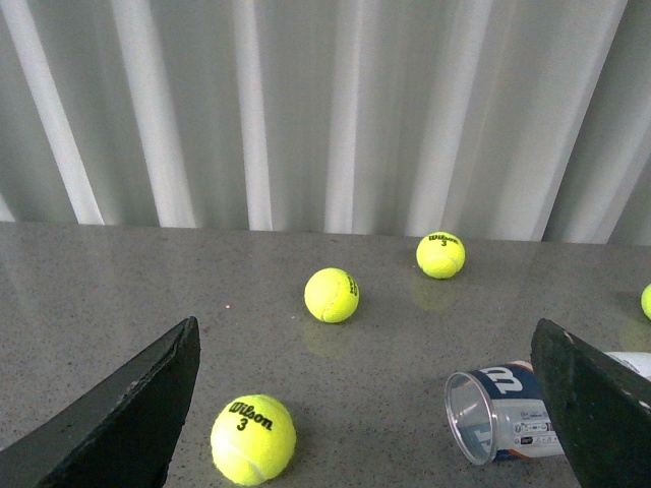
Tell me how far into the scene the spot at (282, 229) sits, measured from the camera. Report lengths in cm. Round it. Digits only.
71

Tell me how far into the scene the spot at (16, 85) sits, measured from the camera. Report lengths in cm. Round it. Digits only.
59

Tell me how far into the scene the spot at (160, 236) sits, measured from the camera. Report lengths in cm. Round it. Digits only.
67

